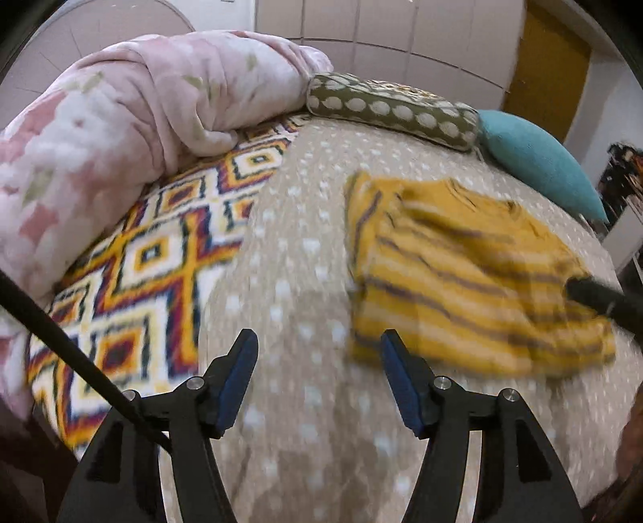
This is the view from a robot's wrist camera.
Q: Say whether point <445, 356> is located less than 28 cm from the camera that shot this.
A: Yes.
